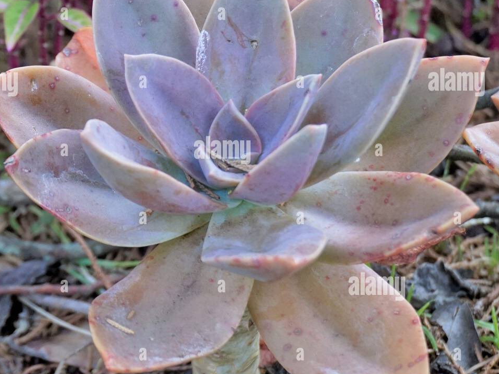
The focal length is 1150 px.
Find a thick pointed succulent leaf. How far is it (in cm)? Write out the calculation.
Location: (88, 195)
Endpoints: (15, 152), (168, 240)
Apparent span = √((168 - 15)² + (240 - 152)²) = 177 px
Actual span ≈ 4.5 cm
Depth = focal length × actual span / apparent span = 1150 × 4.5 / 177 = 29.2 cm
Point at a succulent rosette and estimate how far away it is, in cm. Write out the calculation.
Location: (260, 194)
Endpoints: (75, 37), (424, 343)
Apparent span = √((424 - 75)² + (343 - 37)²) = 464 px
Actual span ≈ 11.7 cm
Depth = focal length × actual span / apparent span = 1150 × 11.7 / 464 = 29.0 cm
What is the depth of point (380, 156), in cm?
30.1
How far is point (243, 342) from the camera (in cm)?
30.9
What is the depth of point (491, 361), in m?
0.349
